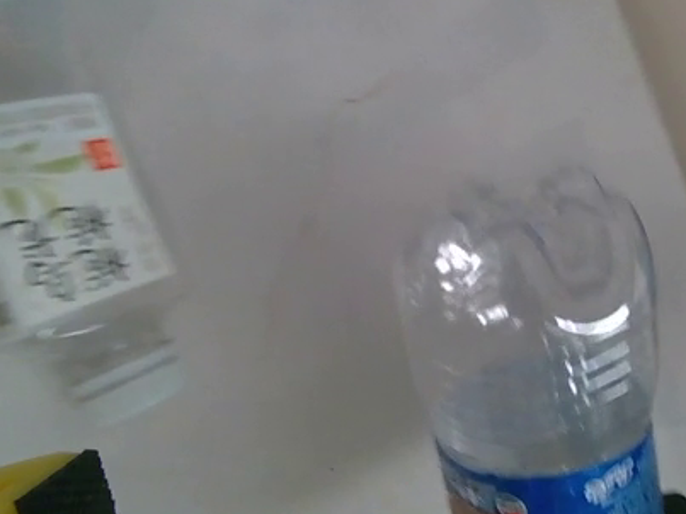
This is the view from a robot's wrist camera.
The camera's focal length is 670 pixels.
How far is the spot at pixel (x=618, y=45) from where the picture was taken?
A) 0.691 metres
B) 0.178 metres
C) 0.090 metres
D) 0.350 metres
A)
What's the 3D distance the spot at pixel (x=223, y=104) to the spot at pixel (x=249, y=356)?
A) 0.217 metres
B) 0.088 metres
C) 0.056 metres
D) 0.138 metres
D)
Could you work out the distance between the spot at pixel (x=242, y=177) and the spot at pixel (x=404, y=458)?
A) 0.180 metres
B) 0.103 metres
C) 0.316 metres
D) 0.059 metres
A)
